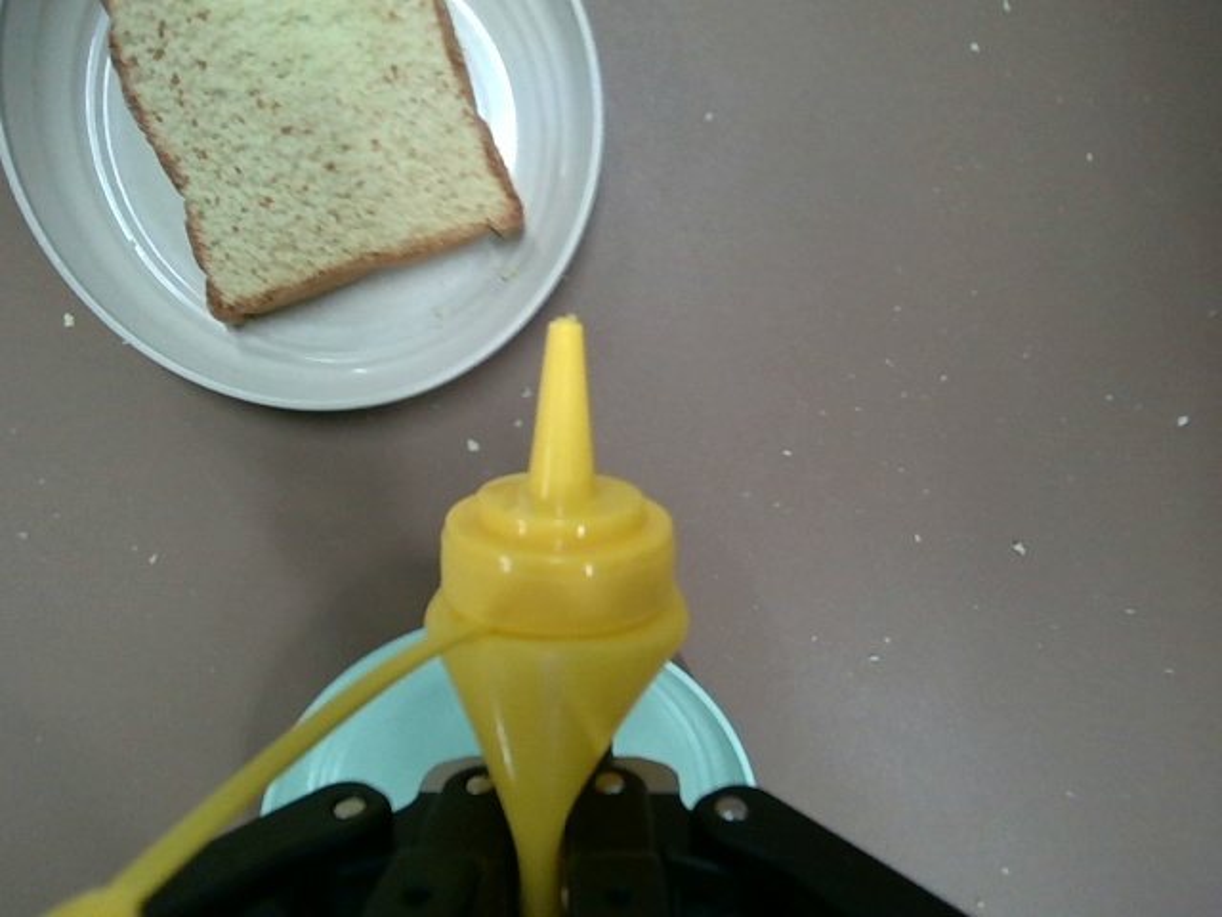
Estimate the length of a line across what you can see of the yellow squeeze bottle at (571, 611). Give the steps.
True size ≈ 3.6 cm
Endpoints: (445, 654), (672, 578)
Apparent size = sqrt((672 - 445)^2 + (654 - 578)^2) = 239 px
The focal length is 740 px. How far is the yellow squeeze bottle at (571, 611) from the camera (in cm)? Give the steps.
Depth = focal length * true size / apparent size = 740 * 3.6 / 239 = 11.1 cm
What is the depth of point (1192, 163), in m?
0.299
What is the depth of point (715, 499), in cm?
30.4
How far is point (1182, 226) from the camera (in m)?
0.302
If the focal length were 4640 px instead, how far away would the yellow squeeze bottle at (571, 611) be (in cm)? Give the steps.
Depth = focal length * true size / apparent size = 4640 * 3.6 / 239 = 69.9 cm
